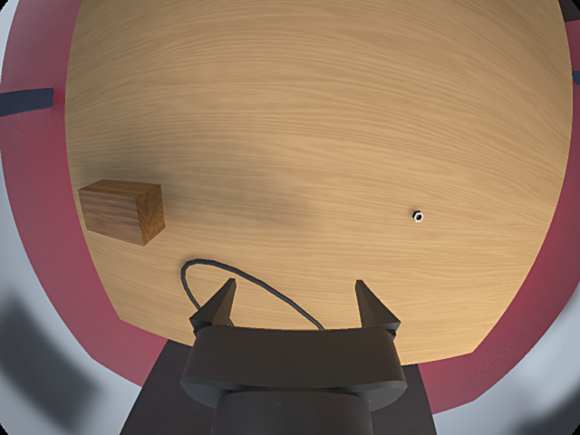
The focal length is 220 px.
From the viewpoint of this photo, the nut at (420, 217) is 7.4 in away.
The spot at (77, 188) is at a depth of 8.3 in.
The straight-line distance between the spot at (450, 84) and the block at (123, 209) is 12.8 in.
The image puts the block at (123, 209) at a depth of 6.6 in.
Of the spot at (166, 391) and the spot at (339, 198), the lower depth value goes to the spot at (339, 198).
The spot at (450, 84) lies at roughly 5.4 in from the camera.
Depth-wise, the spot at (372, 246) exceeds the spot at (411, 156) by 1.5 in.
